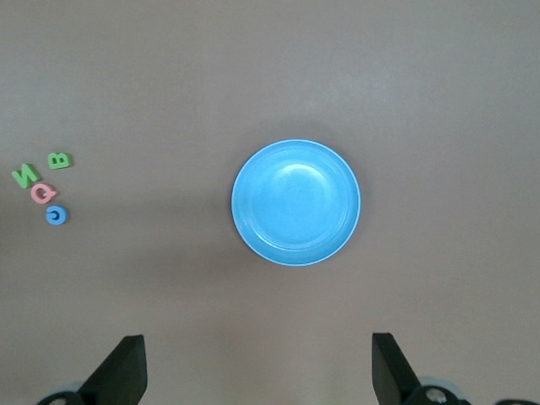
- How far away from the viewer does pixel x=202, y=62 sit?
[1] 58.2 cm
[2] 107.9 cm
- 1
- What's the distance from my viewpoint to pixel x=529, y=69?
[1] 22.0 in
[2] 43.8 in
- 1
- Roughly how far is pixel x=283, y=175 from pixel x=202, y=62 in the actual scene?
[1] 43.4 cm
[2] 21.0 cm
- 2
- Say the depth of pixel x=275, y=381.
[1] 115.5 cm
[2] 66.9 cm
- 2
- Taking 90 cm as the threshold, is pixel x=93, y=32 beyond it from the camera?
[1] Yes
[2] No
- 2
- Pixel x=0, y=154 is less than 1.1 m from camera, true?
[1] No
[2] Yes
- 2
